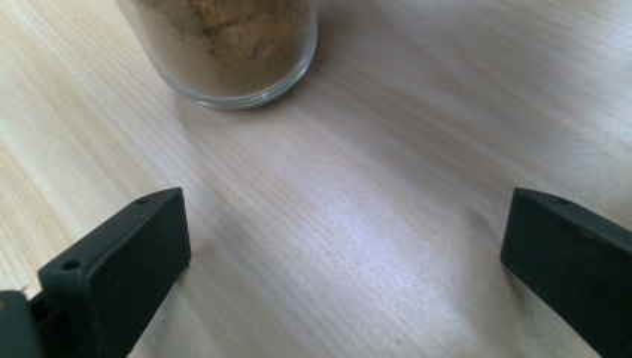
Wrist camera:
**Question:** distance from camera to the spot at <345, 297> (metres)? A rough figure will do. Digits only.
**Answer:** 0.12

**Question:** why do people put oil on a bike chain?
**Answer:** it cuts down friction and helps keep the chain from rusting.

**Question:** camera to the spot at <468, 126> longer than camera to the brown-powder jar seen at <224, 45>?
**Answer:** yes

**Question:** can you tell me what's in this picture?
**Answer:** a clear glass container with brown powder in it sits on a light wood-grain surface, with two dark gripper fingers at the sides.

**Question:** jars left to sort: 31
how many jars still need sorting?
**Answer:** 31 jars

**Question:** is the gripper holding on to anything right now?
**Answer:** no, nothing between the fingers

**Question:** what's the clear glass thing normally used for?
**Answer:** holding or storing stuff

**Question:** Give me the range from the camera to the spot at <614, 134>. Report lengths in metres. A rough figure will do. Digits only.
**Answer:** 0.15

